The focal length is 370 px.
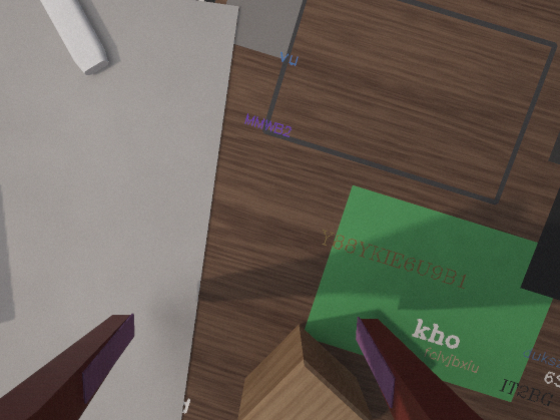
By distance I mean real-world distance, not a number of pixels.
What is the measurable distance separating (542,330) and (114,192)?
0.655 ft

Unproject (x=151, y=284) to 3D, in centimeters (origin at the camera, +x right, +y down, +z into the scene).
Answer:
(-5.9, 3.4, 16.4)

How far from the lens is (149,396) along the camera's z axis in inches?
6.61

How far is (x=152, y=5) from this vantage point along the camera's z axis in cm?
15.6

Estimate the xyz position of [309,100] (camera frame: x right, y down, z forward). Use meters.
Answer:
(0.012, -0.047, 0.160)

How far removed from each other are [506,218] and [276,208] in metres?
0.099

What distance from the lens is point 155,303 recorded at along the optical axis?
0.165 meters

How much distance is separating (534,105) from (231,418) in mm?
192

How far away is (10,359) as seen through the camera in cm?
16.7

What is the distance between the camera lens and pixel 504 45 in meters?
0.158

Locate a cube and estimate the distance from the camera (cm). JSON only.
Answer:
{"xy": [303, 403], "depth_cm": 13.2}

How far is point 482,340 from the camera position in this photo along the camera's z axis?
0.167 m

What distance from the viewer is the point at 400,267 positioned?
0.165 meters

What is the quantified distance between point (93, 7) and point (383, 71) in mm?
126

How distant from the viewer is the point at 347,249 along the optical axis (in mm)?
164

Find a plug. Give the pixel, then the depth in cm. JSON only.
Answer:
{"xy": [72, 25], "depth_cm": 15.0}
